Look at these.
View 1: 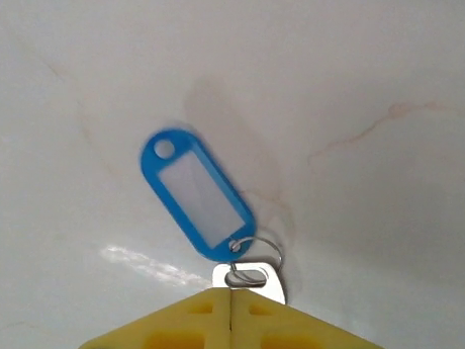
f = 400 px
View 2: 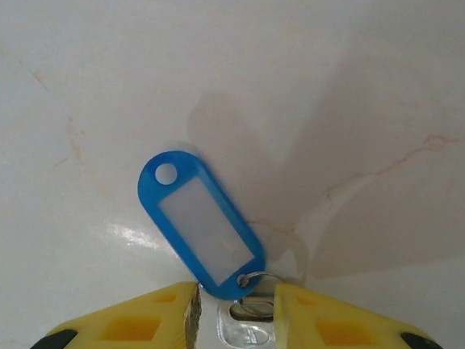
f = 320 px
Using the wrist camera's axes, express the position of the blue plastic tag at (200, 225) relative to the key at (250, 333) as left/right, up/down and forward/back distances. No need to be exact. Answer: 2 cm left, then 3 cm up, then 0 cm forward.
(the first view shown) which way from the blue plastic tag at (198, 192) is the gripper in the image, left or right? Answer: Right.
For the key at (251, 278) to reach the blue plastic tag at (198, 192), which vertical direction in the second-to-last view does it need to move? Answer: Up.
